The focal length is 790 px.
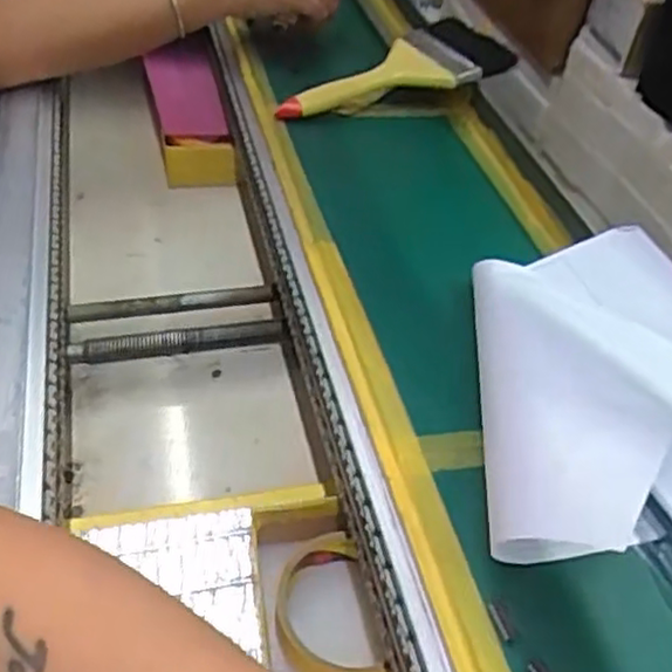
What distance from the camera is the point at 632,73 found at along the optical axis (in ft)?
2.01

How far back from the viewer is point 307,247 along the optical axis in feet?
1.84

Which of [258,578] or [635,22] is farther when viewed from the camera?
[635,22]

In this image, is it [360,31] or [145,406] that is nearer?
[145,406]

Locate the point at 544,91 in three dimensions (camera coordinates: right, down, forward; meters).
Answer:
(0.195, -0.228, 0.738)

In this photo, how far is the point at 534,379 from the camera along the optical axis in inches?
16.09

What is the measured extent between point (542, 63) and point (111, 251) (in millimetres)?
448

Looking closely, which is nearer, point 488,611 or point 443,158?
point 488,611

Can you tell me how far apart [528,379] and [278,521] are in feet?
0.58

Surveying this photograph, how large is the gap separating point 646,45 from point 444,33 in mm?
206

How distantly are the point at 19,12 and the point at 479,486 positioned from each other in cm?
57.9

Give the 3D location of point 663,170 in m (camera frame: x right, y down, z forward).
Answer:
(0.247, -0.125, 0.599)

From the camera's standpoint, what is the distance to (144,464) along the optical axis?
0.58 m

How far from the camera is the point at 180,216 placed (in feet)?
2.57

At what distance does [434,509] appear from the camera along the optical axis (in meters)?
0.40

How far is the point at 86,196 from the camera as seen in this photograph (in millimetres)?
805

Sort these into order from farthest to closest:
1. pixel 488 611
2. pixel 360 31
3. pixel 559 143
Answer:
pixel 360 31, pixel 559 143, pixel 488 611

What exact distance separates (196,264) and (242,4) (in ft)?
0.95

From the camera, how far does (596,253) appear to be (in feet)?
1.72

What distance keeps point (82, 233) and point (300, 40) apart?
327 millimetres

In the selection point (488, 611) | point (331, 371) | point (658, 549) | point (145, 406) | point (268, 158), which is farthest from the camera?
point (268, 158)

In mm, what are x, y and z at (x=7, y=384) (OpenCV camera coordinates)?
(-189, 28, 449)

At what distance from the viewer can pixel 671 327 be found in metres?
0.46
